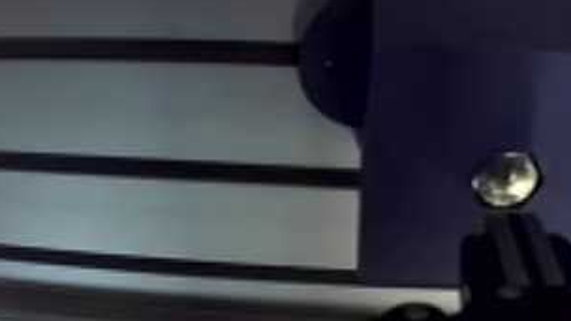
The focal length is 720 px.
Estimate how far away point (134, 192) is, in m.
0.27
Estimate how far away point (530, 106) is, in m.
0.17
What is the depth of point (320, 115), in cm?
25.5
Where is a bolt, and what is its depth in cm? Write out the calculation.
Pixel: (506, 181)
Endpoints: (484, 202), (531, 156)
Apparent span = √((531 - 484)² + (202 - 156)²) = 66 px
True span ≈ 1.8 cm
Distance from the camera = focal length · true span / apparent span = 720 · 1.8 / 66 = 19.6 cm
